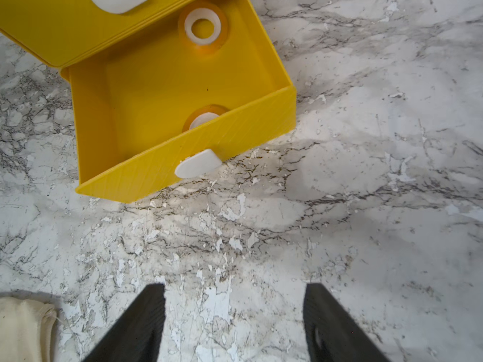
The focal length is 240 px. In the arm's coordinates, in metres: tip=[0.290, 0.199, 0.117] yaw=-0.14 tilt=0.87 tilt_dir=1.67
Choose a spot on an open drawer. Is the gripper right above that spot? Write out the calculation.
Open drawer: pixel (140, 167)
Spot straight below the gripper: (264, 282)
Error right in the picture ≈ -0.086 m
Error up in the picture ≈ 0.078 m
Picture right, in the arm's axes = (cos(yaw), sin(yaw)) = (cos(-0.14), sin(-0.14)) = (0.990, -0.140)
Picture up, in the arm's axes = (-sin(yaw), cos(yaw)) = (0.140, 0.990)
Move = error right × picture right + error up × picture up = -0.086 × (0.990, -0.140) + 0.078 × (0.140, 0.990) = (-0.074, 0.089) m
Target = tip + move = (0.290, 0.199) + (-0.074, 0.089) = (0.216, 0.288) m
Distance to move = √((-0.074)² + 0.089²) = 0.116 m
Lined up (within 0.02 m)? 0.116 ≥ 0.02, so no
